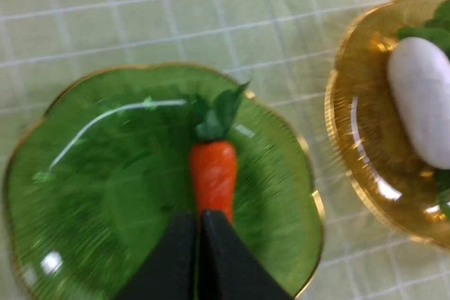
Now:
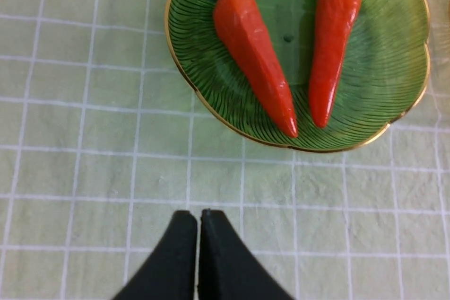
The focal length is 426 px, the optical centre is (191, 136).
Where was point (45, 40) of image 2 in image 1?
out of view
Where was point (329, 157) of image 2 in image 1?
out of view
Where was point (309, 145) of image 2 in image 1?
out of view
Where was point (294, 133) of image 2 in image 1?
out of view
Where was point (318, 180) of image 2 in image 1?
out of view
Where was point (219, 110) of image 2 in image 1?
out of view
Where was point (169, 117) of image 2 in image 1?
out of view
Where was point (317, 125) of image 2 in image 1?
out of view
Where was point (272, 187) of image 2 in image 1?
out of view
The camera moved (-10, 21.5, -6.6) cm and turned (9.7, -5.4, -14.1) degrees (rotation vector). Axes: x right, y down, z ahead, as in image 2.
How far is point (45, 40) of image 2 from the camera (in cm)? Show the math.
Match in image 1: out of view, so can't triangulate
Estimated depth ~ 38.3 cm
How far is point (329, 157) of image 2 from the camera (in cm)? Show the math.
Match in image 1: out of view, so can't triangulate
Estimated depth ~ 39.4 cm
